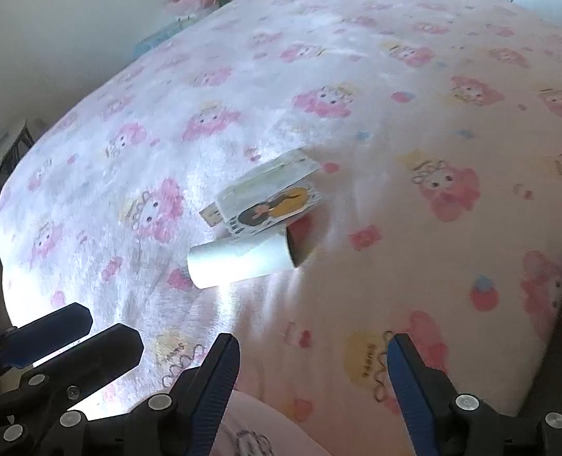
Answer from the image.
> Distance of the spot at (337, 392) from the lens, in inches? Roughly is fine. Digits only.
9
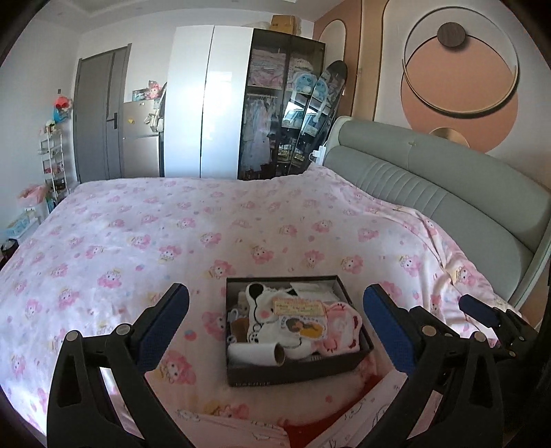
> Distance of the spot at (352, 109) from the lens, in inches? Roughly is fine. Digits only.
56
